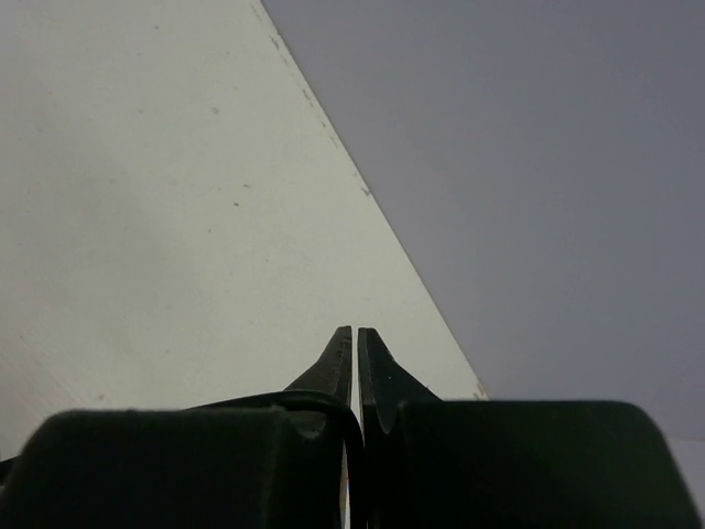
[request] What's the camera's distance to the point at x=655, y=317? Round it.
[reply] 52 cm
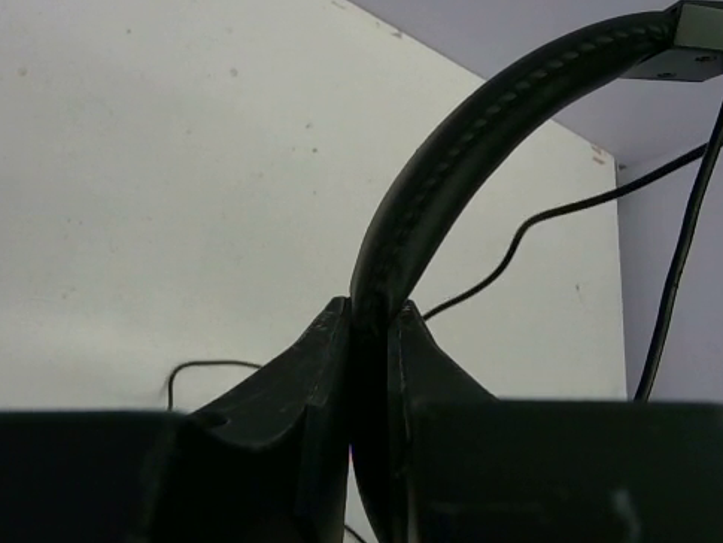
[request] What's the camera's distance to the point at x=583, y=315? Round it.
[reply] 79 cm
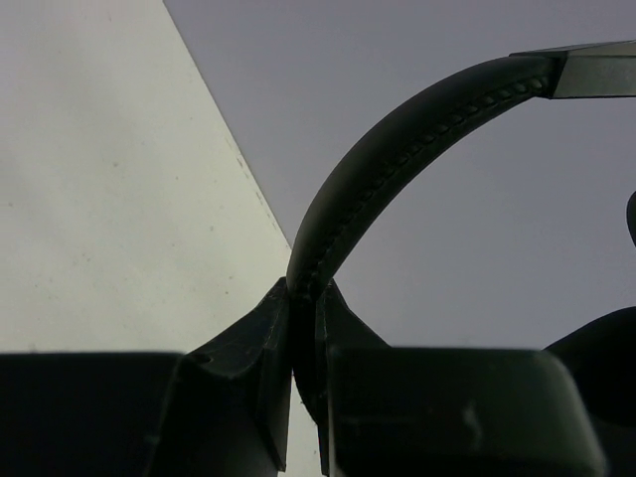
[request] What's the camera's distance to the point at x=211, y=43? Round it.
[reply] 61 cm
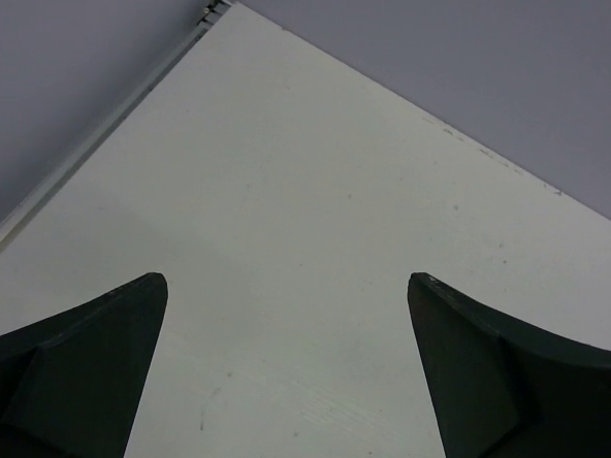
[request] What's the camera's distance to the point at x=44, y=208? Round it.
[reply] 44 cm
